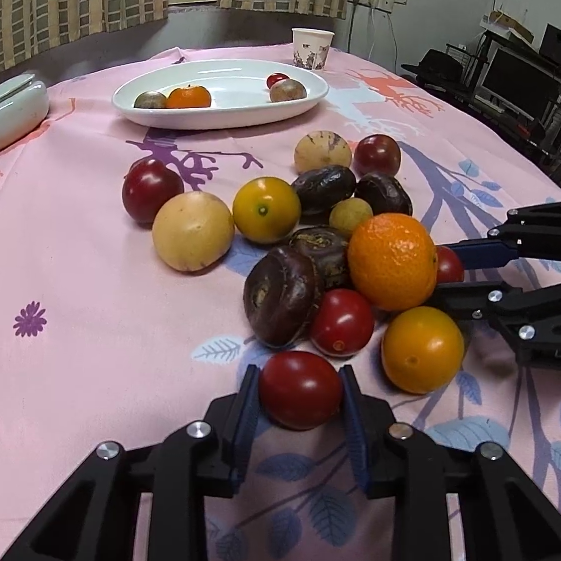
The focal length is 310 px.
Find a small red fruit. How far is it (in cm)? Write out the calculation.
Location: (343, 323)
Endpoints: (317, 313), (371, 335)
Size in pixels = sqrt((371 - 317)^2 + (335 - 313)^2) = 58 px
Actual size: about 2.6 cm
Depth = focal length * actual size / size in pixels = 310 * 2.6 / 58 = 13.9 cm
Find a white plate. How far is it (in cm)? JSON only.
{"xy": [236, 85], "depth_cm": 34.3}
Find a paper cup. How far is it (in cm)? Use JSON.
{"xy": [310, 44], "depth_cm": 37.8}
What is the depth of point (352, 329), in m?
0.128
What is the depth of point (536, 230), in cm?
13.5
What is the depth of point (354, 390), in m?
0.102
